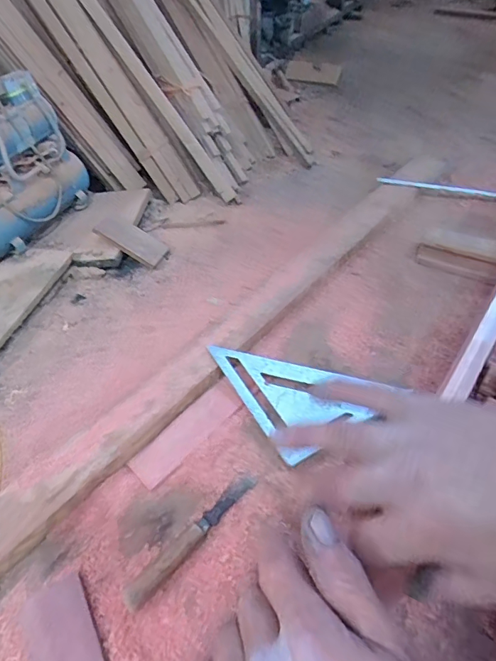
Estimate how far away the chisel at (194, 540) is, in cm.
68.7
